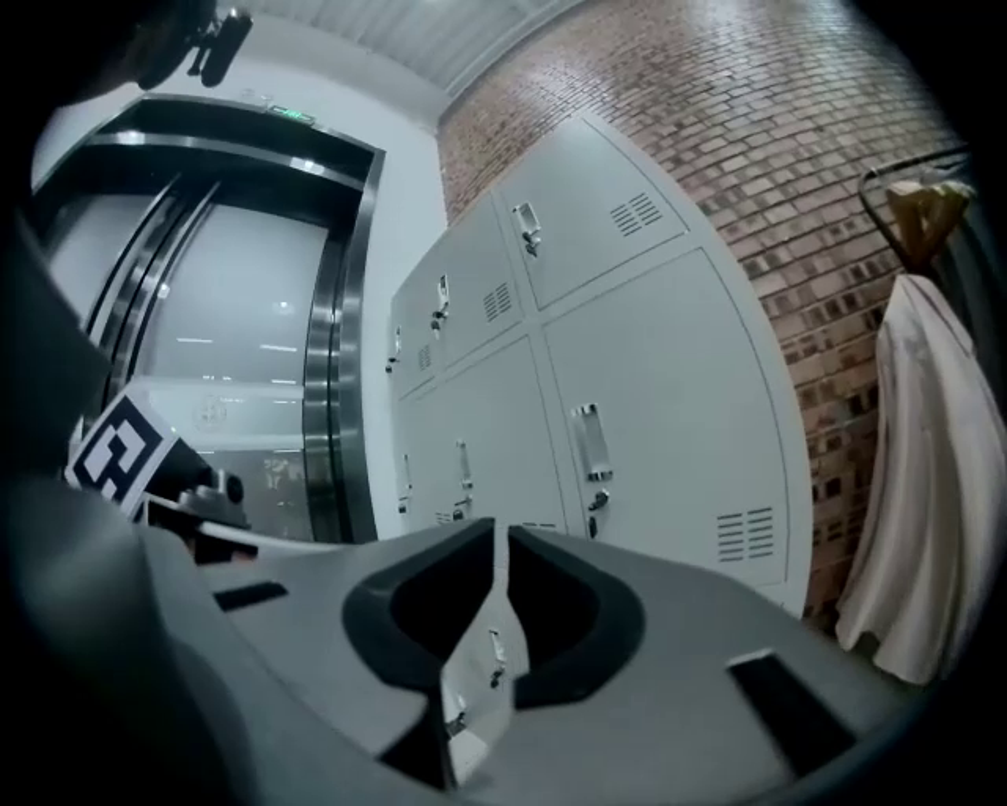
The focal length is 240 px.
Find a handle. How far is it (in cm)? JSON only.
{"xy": [589, 435], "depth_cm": 31.9}
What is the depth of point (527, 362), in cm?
39.9
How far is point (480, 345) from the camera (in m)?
0.484
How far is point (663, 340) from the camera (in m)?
0.257
